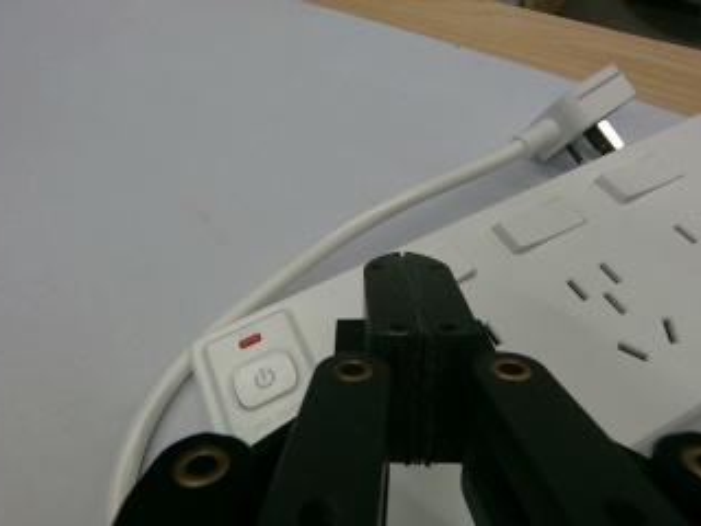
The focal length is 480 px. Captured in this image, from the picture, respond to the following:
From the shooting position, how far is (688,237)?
150 millimetres

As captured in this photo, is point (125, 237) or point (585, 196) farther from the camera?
point (125, 237)

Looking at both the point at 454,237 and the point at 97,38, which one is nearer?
the point at 454,237

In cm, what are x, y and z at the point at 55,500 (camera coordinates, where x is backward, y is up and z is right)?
(-14.9, -7.4, -9.2)

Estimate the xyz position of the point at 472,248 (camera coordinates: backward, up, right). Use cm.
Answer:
(-15.8, 0.5, 4.1)

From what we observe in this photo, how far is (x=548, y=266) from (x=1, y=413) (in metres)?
0.19

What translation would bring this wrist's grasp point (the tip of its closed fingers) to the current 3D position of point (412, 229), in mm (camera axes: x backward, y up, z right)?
(-88, 23, 15)

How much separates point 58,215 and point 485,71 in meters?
0.23

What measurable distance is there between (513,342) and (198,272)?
127 millimetres

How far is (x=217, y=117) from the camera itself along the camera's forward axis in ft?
0.85

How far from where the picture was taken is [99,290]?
197 millimetres

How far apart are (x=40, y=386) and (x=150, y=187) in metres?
0.10

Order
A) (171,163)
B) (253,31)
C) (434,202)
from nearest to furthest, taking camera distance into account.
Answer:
(434,202) → (171,163) → (253,31)

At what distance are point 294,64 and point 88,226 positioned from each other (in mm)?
147

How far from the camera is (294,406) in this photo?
131mm

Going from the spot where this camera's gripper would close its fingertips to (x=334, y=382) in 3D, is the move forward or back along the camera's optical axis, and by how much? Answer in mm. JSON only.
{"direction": "back", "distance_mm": 43}

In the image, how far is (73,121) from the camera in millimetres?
271

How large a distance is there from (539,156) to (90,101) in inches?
9.91

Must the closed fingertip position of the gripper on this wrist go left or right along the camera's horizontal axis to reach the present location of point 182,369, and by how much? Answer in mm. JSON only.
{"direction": "left", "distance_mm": 69}

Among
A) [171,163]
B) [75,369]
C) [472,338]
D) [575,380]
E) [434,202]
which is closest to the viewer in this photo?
[472,338]

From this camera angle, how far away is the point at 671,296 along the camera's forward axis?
0.14 metres

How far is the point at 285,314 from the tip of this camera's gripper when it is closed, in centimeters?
4.9

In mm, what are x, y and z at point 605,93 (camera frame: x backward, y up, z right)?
(-183, 67, 100)

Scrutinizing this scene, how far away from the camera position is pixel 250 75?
11.07 inches

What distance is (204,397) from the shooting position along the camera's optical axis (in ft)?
0.45

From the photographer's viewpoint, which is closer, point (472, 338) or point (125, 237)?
point (472, 338)

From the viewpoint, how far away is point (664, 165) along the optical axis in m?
0.17
